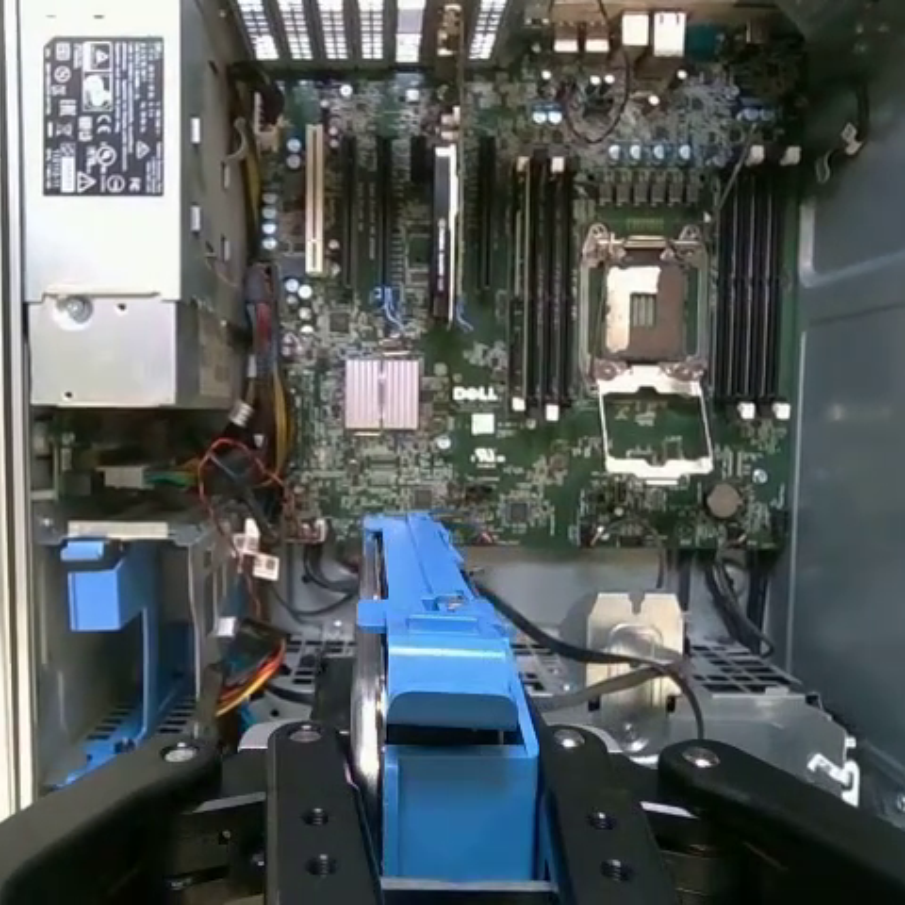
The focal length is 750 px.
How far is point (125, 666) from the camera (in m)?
0.42
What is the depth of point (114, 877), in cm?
9.2
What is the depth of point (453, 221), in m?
0.38
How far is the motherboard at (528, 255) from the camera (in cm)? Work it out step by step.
Real size ≈ 29.6 cm
Edge pixels: (528, 49), (528, 543)
Size in pixels = 543 − 49 = 494 px
Depth = focal length × real size / size in pixels = 750 × 29.6 / 494 = 44.9 cm
